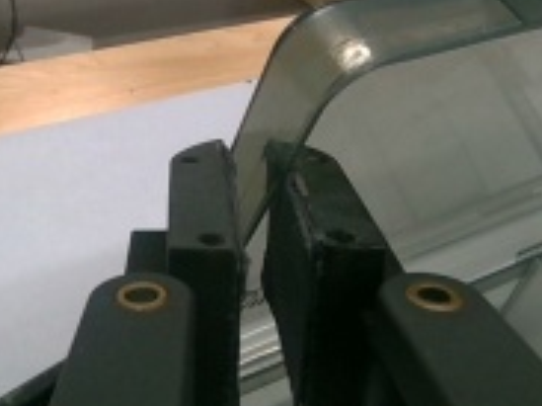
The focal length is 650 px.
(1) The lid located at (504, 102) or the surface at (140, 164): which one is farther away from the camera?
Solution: the surface at (140, 164)
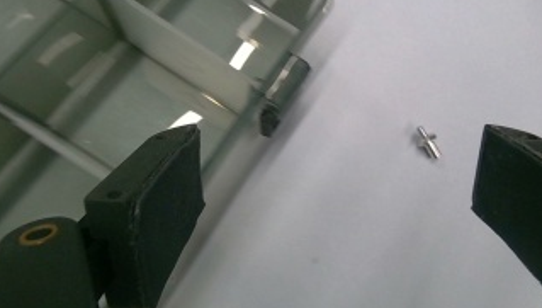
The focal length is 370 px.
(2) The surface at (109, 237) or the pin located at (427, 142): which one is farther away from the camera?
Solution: the pin located at (427, 142)
